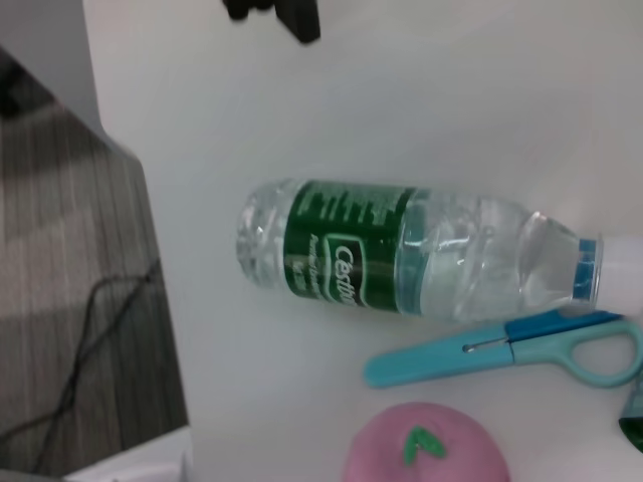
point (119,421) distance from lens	124.1 centimetres.
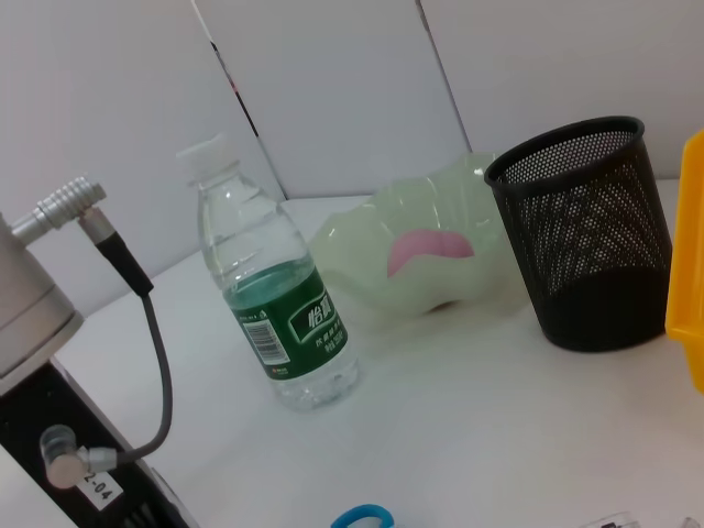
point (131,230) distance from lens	88.1 centimetres.
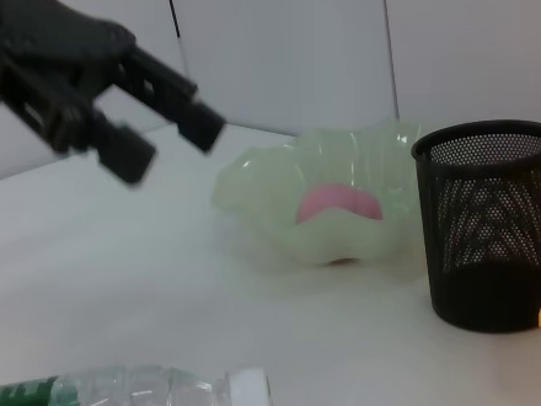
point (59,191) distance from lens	83.2 centimetres.
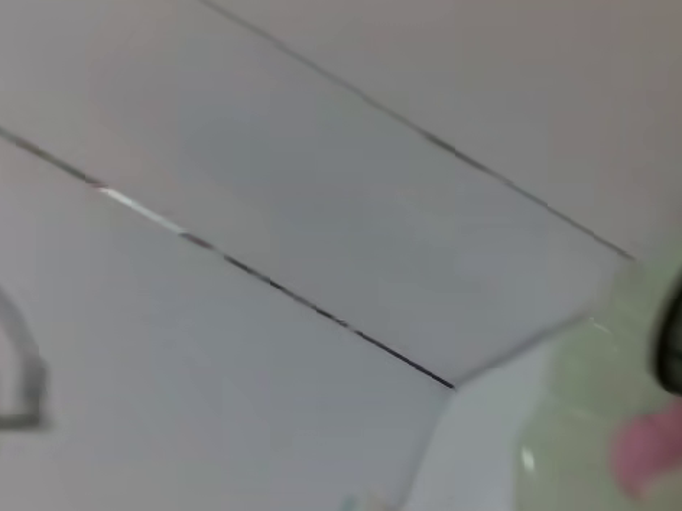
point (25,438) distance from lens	87.8 centimetres.
